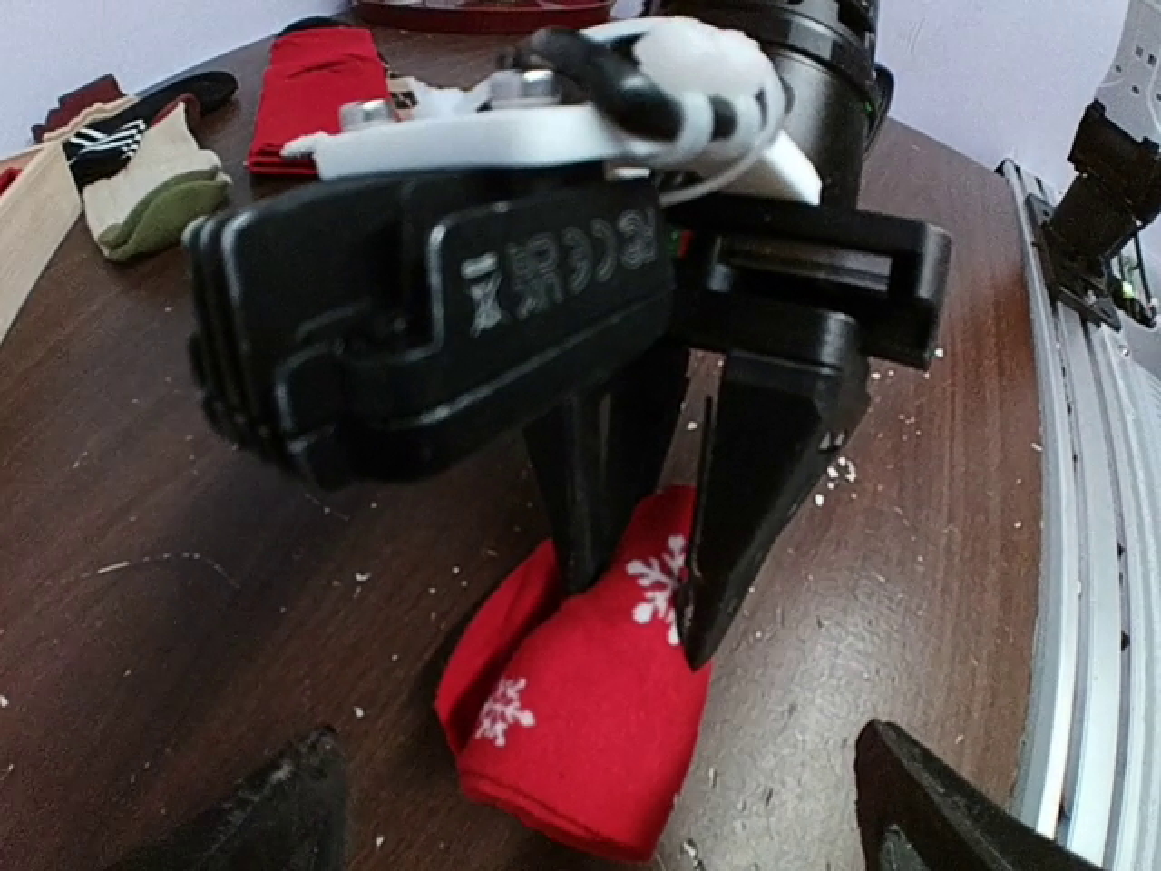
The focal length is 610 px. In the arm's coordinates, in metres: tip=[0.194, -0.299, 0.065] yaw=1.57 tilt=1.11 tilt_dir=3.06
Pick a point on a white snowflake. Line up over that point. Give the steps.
White snowflake: at (505, 708)
Where the gripper would land: (589, 779)
Gap right in the picture ≈ -0.017 m
Gap up in the picture ≈ 0.014 m
Picture right, in the arm's axes = (cos(yaw), sin(yaw)) = (cos(1.57), sin(1.57)) = (0.001, 1.000)
Picture up, in the arm's axes = (-sin(yaw), cos(yaw)) = (-1.000, 0.001)
Move = gap right · picture right + gap up · picture up = -0.017 · (0.001, 1.000) + 0.014 · (-1.000, 0.001) = (-0.014, -0.017) m
Goal = tip + move = (0.194, -0.299) + (-0.014, -0.017) = (0.180, -0.316) m
Distance to move = √((-0.014)² + (-0.017)²) = 0.022 m
Lined up before the move (within 0.02 m)? 0.022 ≥ 0.02, so no
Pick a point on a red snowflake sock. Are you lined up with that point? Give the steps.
Red snowflake sock: at (583, 739)
Where the gripper would land: (589, 779)
Gap right in the picture ≈ -0.002 m
Gap up in the picture ≈ 0.008 m
Picture right, in the arm's axes = (cos(yaw), sin(yaw)) = (cos(1.57), sin(1.57)) = (0.001, 1.000)
Picture up, in the arm's axes = (-sin(yaw), cos(yaw)) = (-1.000, 0.001)
Move = gap right · picture right + gap up · picture up = -0.002 · (0.001, 1.000) + 0.008 · (-1.000, 0.001) = (-0.008, -0.002) m
Goal = tip + move = (0.194, -0.299) + (-0.008, -0.002) = (0.186, -0.301) m
Distance to move = √((-0.008)² + (-0.002)²) = 0.008 m
Lined up (within 0.02 m)? 0.008 < 0.02, so yes
